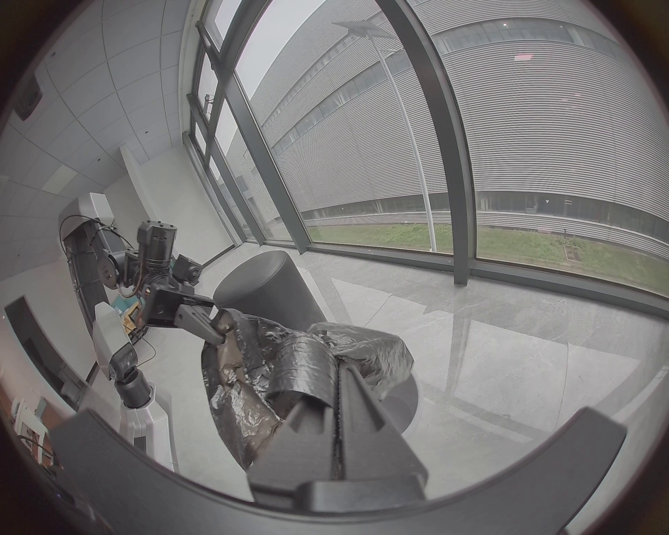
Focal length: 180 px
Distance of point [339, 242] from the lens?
1.476m
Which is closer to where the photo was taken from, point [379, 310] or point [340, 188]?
point [379, 310]
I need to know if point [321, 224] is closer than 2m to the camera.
yes
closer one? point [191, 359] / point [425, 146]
point [425, 146]
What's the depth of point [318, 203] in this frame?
1.322m
